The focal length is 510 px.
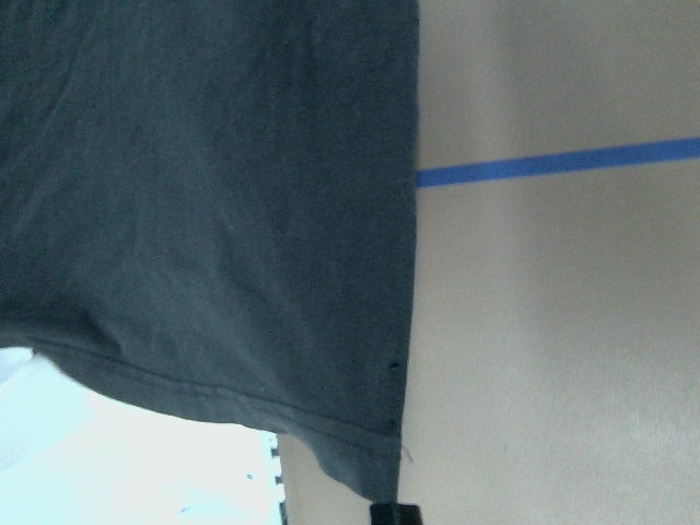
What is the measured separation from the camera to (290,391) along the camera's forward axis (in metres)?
0.286

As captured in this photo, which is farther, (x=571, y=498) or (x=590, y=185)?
(x=571, y=498)

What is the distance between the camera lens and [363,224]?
0.906 feet

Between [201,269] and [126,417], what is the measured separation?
0.387ft

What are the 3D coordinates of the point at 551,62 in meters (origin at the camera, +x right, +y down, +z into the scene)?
(0.099, -0.098, 0.249)

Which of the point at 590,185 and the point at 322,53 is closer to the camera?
the point at 590,185

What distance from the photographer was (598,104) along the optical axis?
24.6 centimetres

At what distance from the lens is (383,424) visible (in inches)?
11.20

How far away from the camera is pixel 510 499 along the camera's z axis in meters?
0.282

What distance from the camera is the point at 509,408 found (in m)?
0.276

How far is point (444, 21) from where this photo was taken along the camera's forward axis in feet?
0.856

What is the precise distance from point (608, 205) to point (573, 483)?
149 millimetres

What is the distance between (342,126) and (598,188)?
13.5 centimetres

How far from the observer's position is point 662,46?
0.772ft

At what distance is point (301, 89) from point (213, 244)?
103 mm

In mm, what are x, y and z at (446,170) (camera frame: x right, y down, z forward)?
(51, -48, 269)

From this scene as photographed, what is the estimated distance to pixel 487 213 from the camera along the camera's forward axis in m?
0.266

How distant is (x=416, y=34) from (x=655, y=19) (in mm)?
112

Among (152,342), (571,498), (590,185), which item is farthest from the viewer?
(152,342)

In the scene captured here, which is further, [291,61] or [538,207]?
[291,61]

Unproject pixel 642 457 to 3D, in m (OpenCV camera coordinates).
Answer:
(0.150, 0.102, 0.260)

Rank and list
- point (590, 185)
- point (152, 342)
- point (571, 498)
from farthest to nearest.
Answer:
point (152, 342) > point (571, 498) > point (590, 185)

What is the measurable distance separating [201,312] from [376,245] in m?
0.115
